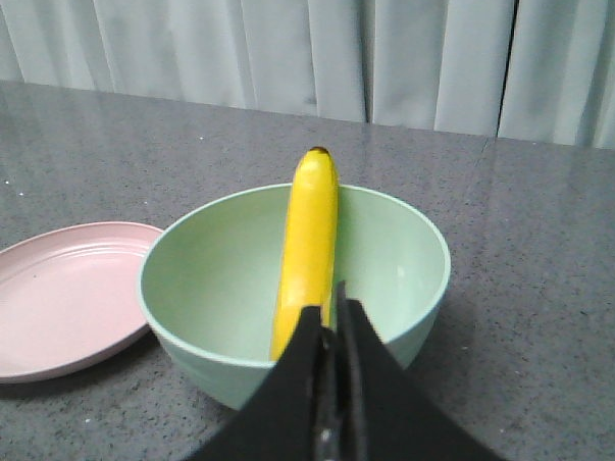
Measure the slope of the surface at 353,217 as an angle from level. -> ~77 deg.
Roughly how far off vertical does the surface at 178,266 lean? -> ~18 deg.
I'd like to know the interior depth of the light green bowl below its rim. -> ~0.088m.
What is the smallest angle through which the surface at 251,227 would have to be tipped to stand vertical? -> ~15 deg.
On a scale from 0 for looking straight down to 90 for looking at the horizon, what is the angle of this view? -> ~58 deg.
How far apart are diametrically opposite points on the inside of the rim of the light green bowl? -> ~0.188m.
